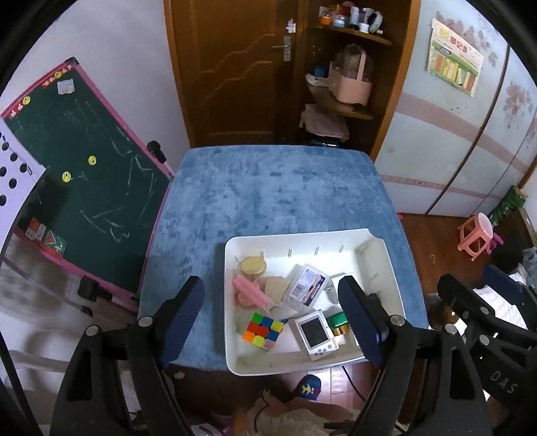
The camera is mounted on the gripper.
Operator: Scrolling through this picture from its lower end, which of the white handheld game console or the gold-lidded jar do you come across first?
Robot: the white handheld game console
Operator: With y measured upward from the image's bottom edge, is the y of the white handheld game console greater than the y of the gold-lidded jar?
Robot: no
